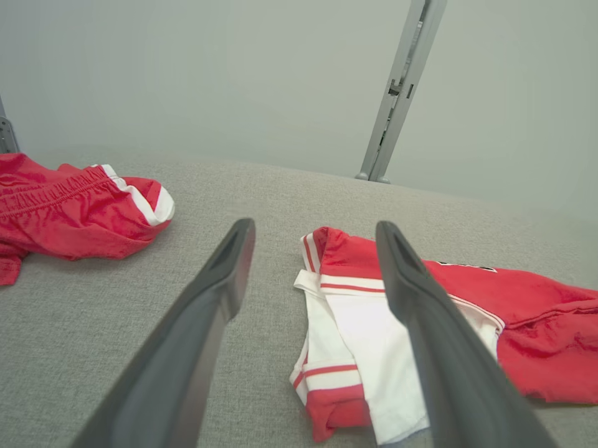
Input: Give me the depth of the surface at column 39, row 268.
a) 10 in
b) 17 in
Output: a) 10 in
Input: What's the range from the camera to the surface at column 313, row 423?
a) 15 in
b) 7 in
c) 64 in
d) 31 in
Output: b) 7 in
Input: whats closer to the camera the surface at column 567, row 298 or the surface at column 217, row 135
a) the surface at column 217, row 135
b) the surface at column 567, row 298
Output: b) the surface at column 567, row 298
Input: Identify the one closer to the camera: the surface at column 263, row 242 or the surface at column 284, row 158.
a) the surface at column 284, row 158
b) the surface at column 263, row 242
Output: b) the surface at column 263, row 242
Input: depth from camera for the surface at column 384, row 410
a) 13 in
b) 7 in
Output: b) 7 in
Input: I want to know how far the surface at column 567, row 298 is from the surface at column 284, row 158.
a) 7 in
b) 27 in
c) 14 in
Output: b) 27 in
